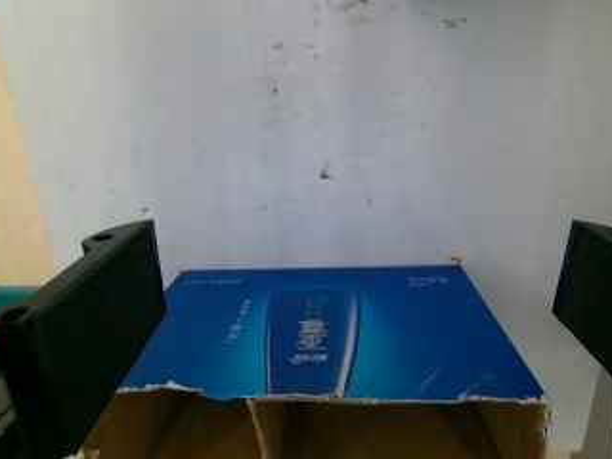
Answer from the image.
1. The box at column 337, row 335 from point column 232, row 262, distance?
The distance is about 14.1 cm.
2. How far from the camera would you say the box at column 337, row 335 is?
Estimated at 26.1 cm.
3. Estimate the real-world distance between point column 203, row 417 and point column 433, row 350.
Somewhere around 19.8 cm.
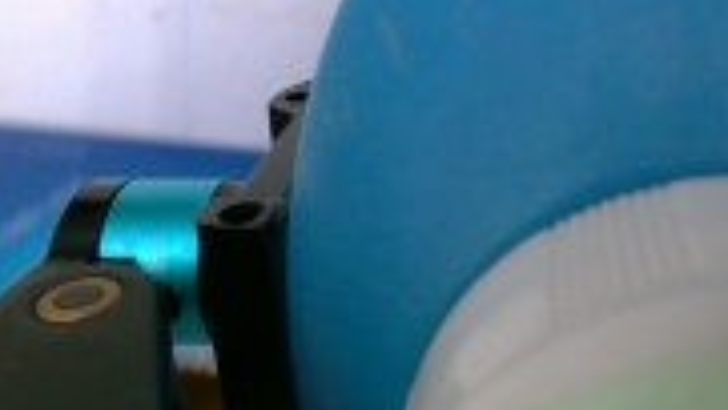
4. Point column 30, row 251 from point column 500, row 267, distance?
The distance is about 24.7 cm.
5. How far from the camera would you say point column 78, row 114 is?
Estimated at 40.7 cm.
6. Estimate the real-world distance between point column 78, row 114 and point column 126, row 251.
Somewhere around 31.7 cm.
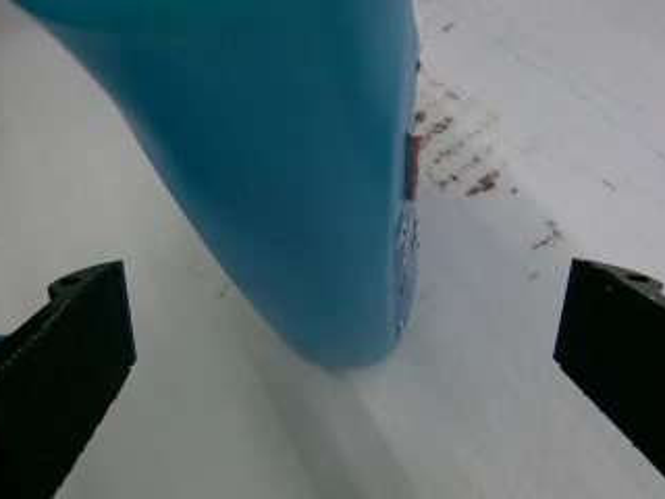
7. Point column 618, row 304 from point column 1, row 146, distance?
The distance is about 29.6 cm.
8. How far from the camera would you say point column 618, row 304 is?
Estimated at 8.6 cm.
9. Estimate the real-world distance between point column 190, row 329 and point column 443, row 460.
Somewhere around 10.8 cm.
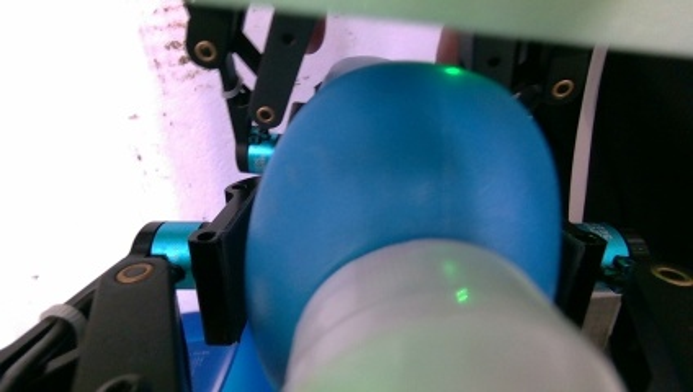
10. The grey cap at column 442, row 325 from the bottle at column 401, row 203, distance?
The distance is about 2.7 cm.
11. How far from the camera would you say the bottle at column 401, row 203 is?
Estimated at 7.4 cm.
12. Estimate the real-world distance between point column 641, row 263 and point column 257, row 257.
Somewhere around 9.2 cm.
